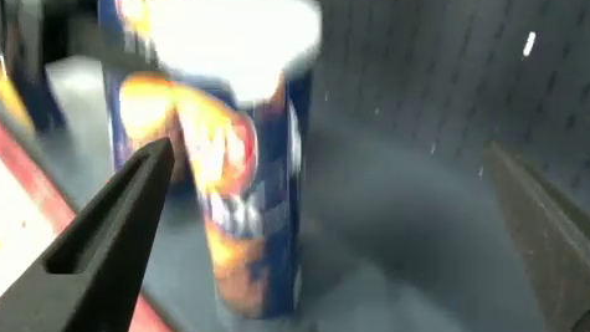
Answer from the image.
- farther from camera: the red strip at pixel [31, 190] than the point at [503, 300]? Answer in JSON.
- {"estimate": true}
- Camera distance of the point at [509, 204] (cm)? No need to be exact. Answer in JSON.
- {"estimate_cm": 11}
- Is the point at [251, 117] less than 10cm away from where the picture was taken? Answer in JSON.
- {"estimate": false}
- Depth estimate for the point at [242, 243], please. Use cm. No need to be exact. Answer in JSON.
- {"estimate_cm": 21}
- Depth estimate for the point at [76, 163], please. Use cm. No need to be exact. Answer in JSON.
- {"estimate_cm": 39}
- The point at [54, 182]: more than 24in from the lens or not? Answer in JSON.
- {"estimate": false}
